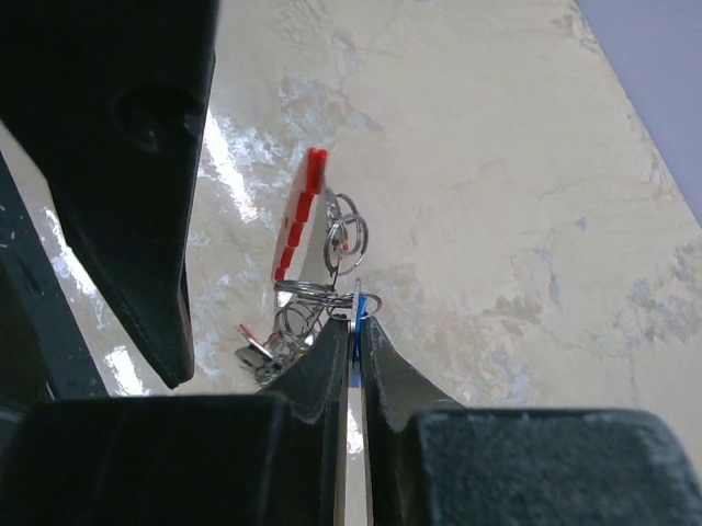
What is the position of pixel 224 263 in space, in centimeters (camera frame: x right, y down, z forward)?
(-12.4, -0.6, 39.7)

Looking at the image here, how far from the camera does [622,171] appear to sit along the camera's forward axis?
0.55 meters

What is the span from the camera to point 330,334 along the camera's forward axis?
0.12 metres

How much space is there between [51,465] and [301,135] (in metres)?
0.44

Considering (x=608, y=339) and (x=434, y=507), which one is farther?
(x=608, y=339)

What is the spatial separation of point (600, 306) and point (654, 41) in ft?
1.13

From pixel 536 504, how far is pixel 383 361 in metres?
0.07

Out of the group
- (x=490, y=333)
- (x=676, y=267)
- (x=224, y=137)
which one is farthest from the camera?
(x=676, y=267)

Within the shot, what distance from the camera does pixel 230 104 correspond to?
0.43 m

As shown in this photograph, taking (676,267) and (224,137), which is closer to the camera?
(224,137)

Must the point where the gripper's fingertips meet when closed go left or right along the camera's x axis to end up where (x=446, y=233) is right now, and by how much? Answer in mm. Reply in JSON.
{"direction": "right", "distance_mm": 95}

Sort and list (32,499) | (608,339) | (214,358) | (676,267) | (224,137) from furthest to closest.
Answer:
(676,267)
(608,339)
(224,137)
(214,358)
(32,499)

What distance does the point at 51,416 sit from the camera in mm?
33

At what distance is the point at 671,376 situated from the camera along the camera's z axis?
0.51 m

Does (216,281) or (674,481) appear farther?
(216,281)

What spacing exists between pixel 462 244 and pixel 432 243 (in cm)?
3.5

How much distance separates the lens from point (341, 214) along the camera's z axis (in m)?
0.44

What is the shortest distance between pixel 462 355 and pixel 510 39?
40.5 centimetres

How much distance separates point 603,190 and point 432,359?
1.046ft

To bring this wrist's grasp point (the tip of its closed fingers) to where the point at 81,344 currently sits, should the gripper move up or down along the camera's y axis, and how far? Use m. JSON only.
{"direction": "down", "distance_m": 0.045}

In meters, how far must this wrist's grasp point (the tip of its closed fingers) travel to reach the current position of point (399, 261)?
0.30

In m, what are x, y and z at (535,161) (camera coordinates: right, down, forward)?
(0.212, -0.130, 0.517)

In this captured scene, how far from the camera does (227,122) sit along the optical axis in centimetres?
42.4

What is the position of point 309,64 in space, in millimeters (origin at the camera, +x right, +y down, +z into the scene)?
(-53, -221, 461)

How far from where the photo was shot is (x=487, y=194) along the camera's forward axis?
0.49 metres

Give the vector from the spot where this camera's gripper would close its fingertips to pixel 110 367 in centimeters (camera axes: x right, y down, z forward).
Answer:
(-20.7, 6.4, 20.7)

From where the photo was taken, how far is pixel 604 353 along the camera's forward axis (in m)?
0.49
